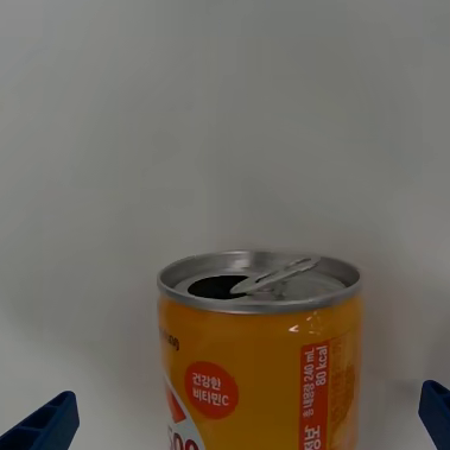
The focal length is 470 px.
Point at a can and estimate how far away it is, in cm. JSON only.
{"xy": [259, 443], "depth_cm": 10.2}
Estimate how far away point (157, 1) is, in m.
0.136
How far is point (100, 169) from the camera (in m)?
0.154
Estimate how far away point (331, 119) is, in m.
0.132
